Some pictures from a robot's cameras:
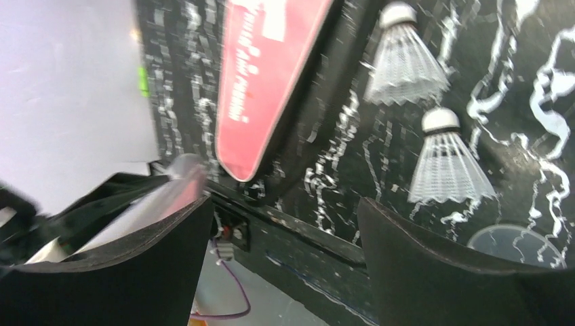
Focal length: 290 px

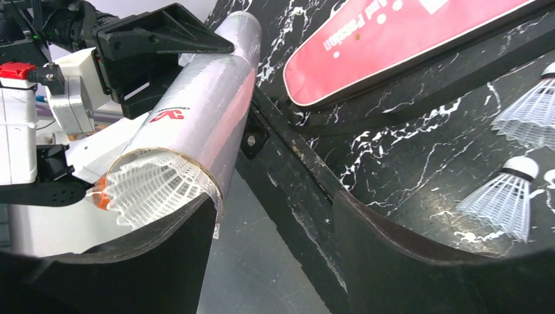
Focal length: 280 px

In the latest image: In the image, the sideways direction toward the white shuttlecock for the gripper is right.
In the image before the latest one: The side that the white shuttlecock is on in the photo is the right.
